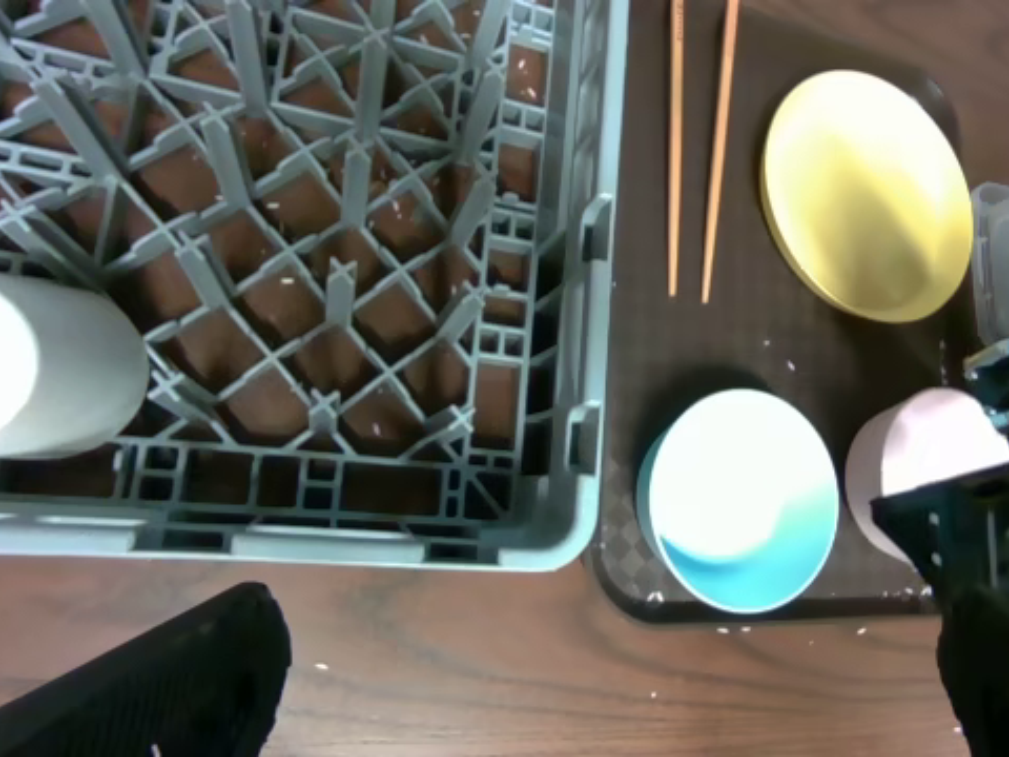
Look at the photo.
Q1. gripper aperture needed for the light-blue bowl located at x=736, y=480?
A1. 116 mm

